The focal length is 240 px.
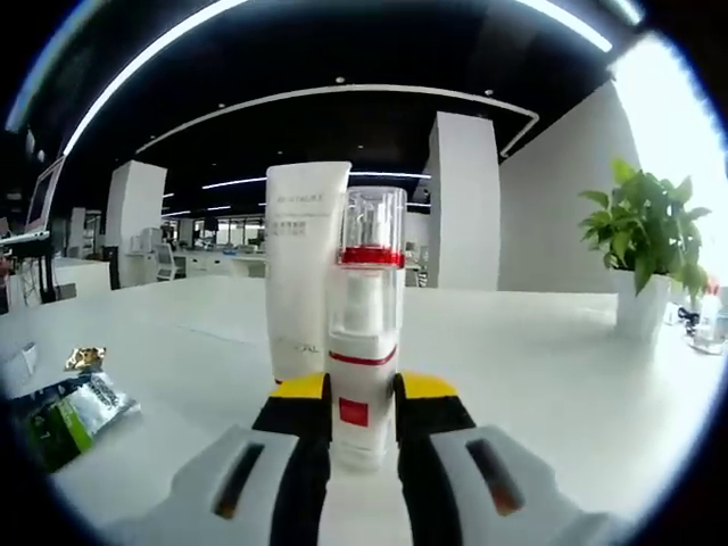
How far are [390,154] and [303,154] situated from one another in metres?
1.519

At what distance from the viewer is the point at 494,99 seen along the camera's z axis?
5.976 feet

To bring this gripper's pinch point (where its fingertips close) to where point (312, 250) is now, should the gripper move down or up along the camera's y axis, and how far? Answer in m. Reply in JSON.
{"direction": "up", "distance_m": 0.068}

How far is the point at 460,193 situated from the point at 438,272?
913 millimetres

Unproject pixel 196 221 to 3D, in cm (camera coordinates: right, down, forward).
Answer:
(-363.5, -110.6, 424.5)

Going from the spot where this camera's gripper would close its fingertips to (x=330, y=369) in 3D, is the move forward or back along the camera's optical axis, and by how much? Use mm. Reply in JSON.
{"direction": "back", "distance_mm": 23}

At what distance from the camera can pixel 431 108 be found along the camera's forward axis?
7.652ft

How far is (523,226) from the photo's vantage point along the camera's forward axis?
8.278ft

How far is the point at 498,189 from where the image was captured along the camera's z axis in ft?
7.749

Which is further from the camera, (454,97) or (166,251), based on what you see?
(166,251)

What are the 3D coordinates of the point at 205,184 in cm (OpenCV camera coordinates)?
(-340.3, -188.5, 413.1)

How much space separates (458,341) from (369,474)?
26.8 centimetres

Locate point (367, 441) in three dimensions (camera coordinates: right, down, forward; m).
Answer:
(0.003, 0.090, 0.103)

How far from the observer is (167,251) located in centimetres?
248.8

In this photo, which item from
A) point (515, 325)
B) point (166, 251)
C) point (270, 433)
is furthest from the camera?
point (166, 251)

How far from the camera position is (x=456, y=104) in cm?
213.3

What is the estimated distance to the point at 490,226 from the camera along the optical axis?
2428mm

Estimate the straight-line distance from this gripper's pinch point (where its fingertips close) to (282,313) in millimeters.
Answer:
71

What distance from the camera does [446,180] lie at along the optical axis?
238.5 cm

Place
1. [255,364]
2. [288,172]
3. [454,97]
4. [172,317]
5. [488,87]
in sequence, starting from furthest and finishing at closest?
1. [454,97]
2. [488,87]
3. [172,317]
4. [255,364]
5. [288,172]

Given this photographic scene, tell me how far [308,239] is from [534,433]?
0.223 metres

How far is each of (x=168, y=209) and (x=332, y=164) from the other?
251.24 inches

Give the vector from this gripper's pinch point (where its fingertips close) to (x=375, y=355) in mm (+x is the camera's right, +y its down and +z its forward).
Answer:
(-6, -20, -30)

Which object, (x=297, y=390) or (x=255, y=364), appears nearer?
(x=297, y=390)

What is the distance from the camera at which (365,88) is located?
2.023 meters

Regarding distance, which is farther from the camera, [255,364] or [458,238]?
[458,238]

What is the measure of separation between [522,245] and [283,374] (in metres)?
3.225
